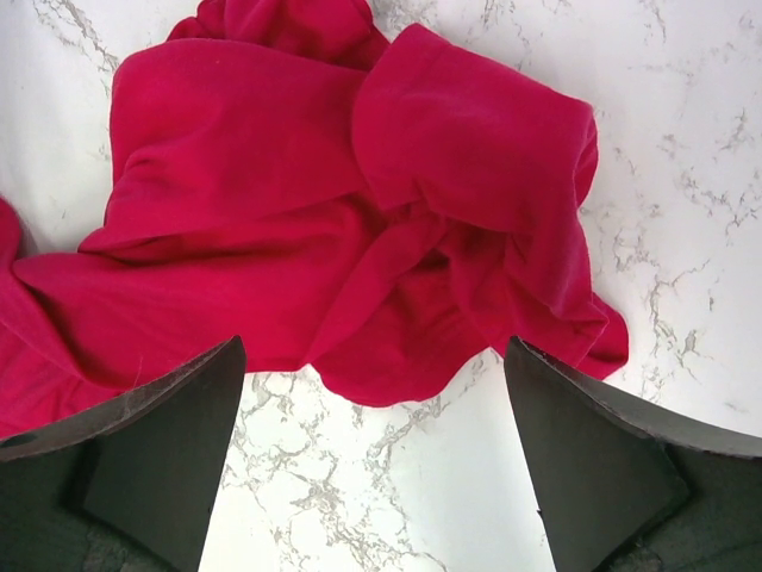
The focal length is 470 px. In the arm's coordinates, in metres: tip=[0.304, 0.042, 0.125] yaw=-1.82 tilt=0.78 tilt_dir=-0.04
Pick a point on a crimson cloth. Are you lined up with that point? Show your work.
Crimson cloth: at (353, 201)
Spot straight below the gripper: (414, 306)
Gap right in the image ≈ -0.027 m
Gap up in the image ≈ 0.054 m
Image right, in the arm's axes = (cos(yaw), sin(yaw)) = (cos(-1.82), sin(-1.82)) = (-0.247, -0.969)
Image up, in the arm's axes = (-sin(yaw), cos(yaw)) = (0.969, -0.247)
Move = gap right * image right + gap up * image up = -0.027 * (-0.247, -0.969) + 0.054 * (0.969, -0.247) = (0.059, 0.013) m
New position = tip + move = (0.304, 0.042) + (0.059, 0.013) = (0.363, 0.055) m
Length of the move = sqrt(0.059^2 + 0.013^2) = 0.060 m
Lined up (within 0.02 m)? 0.060 >= 0.02, so no
